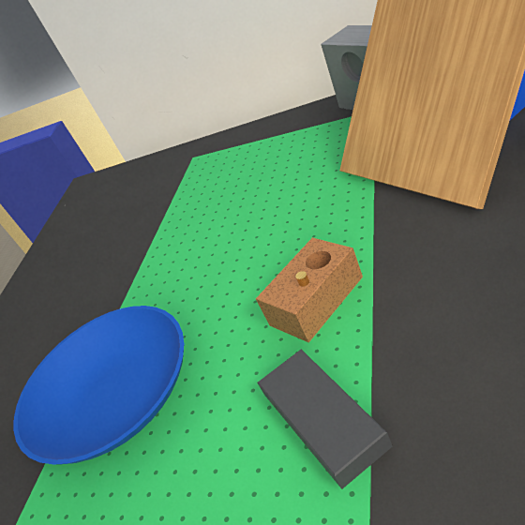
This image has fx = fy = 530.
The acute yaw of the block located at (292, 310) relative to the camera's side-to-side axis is 48°.
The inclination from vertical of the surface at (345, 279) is 0°.
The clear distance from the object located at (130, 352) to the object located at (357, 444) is 5 centimetres.
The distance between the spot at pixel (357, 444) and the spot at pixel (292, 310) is 10 centimetres.
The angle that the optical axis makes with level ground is 37°.
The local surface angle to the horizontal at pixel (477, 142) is 51°.
